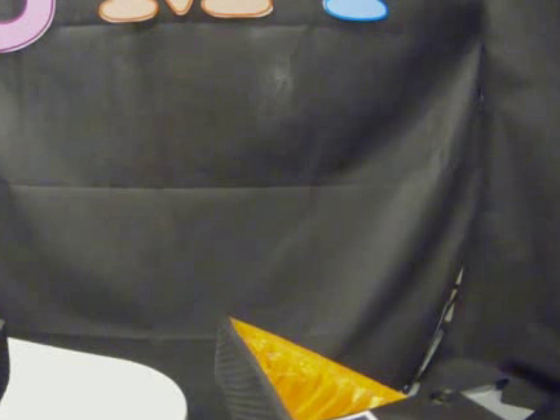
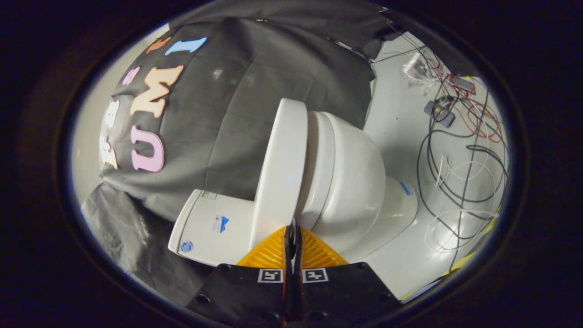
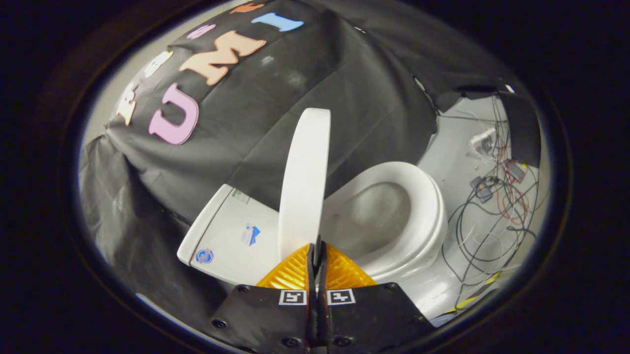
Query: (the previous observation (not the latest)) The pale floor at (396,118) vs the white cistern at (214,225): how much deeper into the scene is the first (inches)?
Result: 3.0
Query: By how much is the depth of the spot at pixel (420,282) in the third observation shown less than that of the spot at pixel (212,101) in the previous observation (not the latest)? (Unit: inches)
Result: 7.3
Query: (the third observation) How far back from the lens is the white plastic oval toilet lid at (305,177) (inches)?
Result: 5.1
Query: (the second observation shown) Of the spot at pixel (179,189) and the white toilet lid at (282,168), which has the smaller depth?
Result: white toilet lid at (282,168)
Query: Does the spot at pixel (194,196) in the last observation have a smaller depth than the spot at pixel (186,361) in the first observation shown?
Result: Yes
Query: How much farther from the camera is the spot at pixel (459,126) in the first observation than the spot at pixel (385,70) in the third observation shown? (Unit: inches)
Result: 14.5
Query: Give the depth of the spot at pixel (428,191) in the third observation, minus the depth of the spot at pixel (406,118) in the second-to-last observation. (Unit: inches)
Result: -8.0
